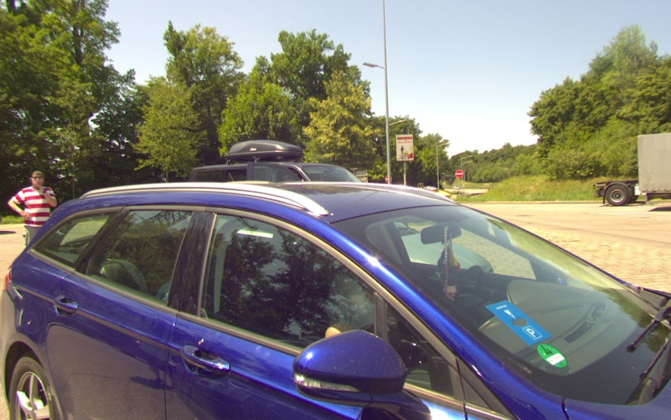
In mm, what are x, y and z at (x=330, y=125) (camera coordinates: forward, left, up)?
(23743, 270, 4076)

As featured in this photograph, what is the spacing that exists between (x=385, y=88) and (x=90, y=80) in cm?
2206

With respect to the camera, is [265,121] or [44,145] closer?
[44,145]

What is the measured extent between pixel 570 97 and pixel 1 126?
150ft

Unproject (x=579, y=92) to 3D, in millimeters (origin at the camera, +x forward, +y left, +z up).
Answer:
(47551, -23691, 11209)

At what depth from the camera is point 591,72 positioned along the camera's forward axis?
162 feet

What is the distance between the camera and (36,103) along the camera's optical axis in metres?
25.2

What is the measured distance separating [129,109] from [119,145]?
10.2 feet

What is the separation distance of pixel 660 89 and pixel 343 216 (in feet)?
140

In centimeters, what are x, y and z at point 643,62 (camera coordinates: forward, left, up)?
(4252, -2671, 1249)

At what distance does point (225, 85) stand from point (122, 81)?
1378 centimetres

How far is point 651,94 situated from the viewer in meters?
37.0

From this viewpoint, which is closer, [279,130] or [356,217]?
[356,217]

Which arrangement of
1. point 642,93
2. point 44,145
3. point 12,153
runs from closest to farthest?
point 12,153
point 44,145
point 642,93

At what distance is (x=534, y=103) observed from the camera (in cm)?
4975

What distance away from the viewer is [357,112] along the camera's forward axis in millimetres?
25338

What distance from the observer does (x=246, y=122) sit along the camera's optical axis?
34.0 metres

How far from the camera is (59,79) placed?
2851cm

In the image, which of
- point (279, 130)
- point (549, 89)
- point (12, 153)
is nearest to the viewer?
point (12, 153)

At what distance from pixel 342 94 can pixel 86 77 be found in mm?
21285

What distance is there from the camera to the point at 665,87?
119 ft

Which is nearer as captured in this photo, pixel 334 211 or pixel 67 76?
pixel 334 211

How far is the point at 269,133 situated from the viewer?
113ft
